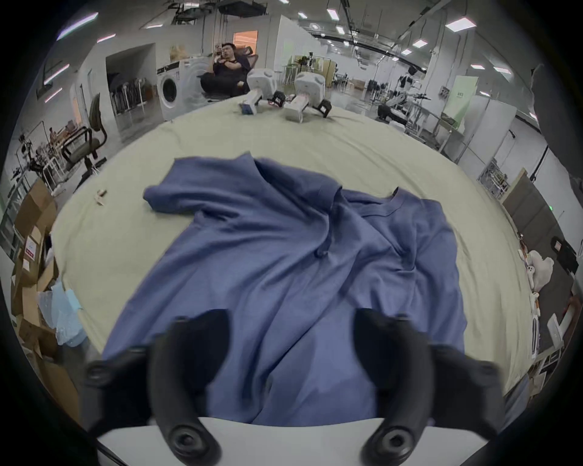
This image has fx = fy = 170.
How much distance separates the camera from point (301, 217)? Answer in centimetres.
20.6
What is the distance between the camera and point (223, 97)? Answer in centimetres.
111.2
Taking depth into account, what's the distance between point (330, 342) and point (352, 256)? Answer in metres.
0.090
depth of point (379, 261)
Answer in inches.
7.5
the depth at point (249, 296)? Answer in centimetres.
14.9
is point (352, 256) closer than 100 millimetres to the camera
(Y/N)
N
